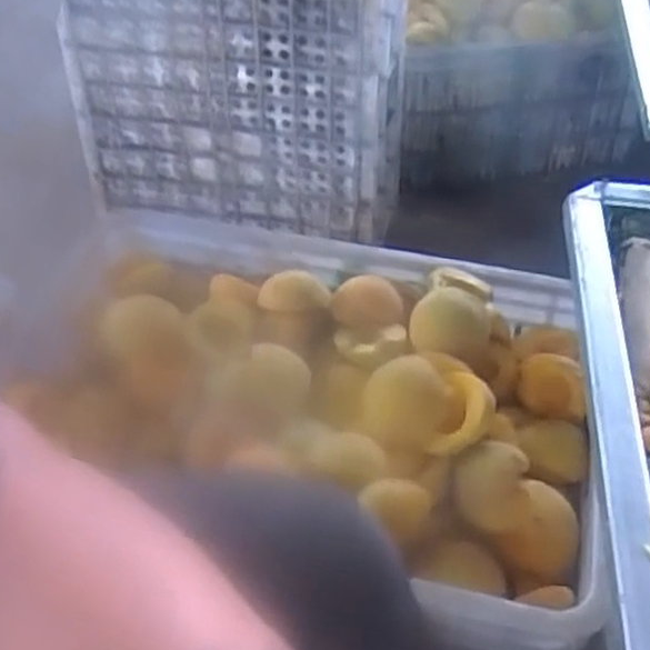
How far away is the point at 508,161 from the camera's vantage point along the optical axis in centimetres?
137.3

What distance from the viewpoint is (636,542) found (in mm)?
364

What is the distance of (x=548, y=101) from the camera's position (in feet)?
4.25

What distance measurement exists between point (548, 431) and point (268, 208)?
517 millimetres

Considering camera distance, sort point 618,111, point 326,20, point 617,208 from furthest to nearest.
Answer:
1. point 618,111
2. point 326,20
3. point 617,208

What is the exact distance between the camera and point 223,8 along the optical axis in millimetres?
899

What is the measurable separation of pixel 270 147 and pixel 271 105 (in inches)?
2.21

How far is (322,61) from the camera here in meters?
0.93

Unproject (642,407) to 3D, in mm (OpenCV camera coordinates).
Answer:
(183, 47, 479)

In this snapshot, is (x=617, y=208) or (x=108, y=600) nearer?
(x=108, y=600)

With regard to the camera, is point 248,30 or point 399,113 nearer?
point 248,30

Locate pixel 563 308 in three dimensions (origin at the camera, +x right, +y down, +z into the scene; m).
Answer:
(0.233, -0.017, 0.806)

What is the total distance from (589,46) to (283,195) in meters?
0.60

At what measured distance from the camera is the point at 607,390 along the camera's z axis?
1.430ft

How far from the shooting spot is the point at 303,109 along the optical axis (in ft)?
3.16

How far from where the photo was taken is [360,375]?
731mm

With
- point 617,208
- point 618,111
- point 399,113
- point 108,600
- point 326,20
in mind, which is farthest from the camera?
point 618,111

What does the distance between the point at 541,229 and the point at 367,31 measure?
654 mm

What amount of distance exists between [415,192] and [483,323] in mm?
798

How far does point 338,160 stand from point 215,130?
6.08 inches

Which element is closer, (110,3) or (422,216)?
(110,3)

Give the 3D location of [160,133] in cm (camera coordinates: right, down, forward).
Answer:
(-20.3, -23.7, 102.7)

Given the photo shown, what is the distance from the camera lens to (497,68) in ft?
4.08
